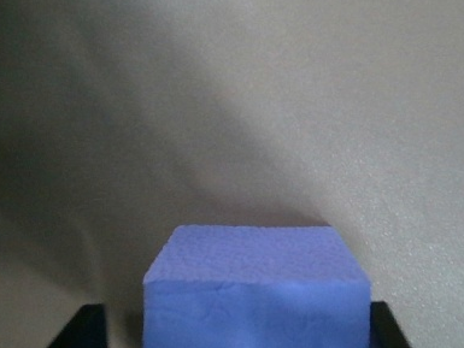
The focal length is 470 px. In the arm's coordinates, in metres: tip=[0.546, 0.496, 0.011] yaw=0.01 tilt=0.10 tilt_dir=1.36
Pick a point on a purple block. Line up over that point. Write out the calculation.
Purple block: at (254, 334)
Going straight down, the gripper lands at: (236, 311)
Offset right in the image ≈ 0.007 m
Offset up in the image ≈ 0.011 m (as if seen from straight overhead; perspective puts the point's pixel below the landing spot)
Image right, in the arm's axes = (cos(yaw), sin(yaw)) = (cos(0.01), sin(0.01)) = (1.000, 0.010)
Image up, in the arm's axes = (-sin(yaw), cos(yaw)) = (-0.010, 1.000)
Move = offset right · image right + offset up · image up = 0.007 · (1.000, 0.010) + 0.011 · (-0.010, 1.000) = (0.007, 0.011) m
Goal = tip + move = (0.546, 0.496) + (0.007, 0.011) = (0.553, 0.507) m
Distance to move = √(0.007² + 0.011²) = 0.013 m
Lined up to begin with (within 0.02 m)? 0.013 < 0.02, so yes
